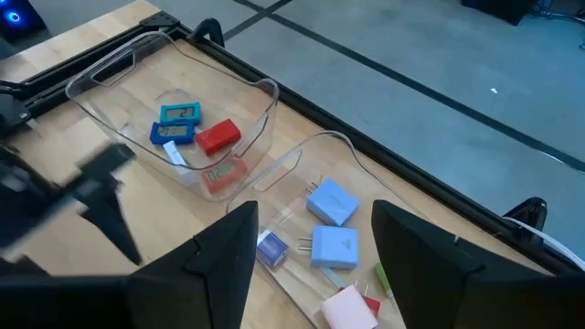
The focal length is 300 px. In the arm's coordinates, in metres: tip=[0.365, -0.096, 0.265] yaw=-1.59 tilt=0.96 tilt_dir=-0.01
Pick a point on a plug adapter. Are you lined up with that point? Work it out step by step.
Plug adapter: pixel (332, 204)
Where the gripper would land, going straight down: (301, 316)
Gap right in the picture ≈ 0.042 m
Gap up in the picture ≈ 0.130 m
Picture right, in the arm's axes = (cos(yaw), sin(yaw)) = (cos(-1.59), sin(-1.59)) = (-0.019, -1.000)
Picture up, in the arm's axes = (-sin(yaw), cos(yaw)) = (1.000, -0.019)
Move = gap right × picture right + gap up × picture up = 0.042 × (-0.019, -1.000) + 0.130 × (1.000, -0.019) = (0.129, -0.044) m
Target = tip + move = (0.365, -0.096) + (0.129, -0.044) = (0.494, -0.140) m
Distance to move = √(0.129² + (-0.044)²) = 0.136 m
Lined up (within 0.02 m)? 0.136 ≥ 0.02, so no
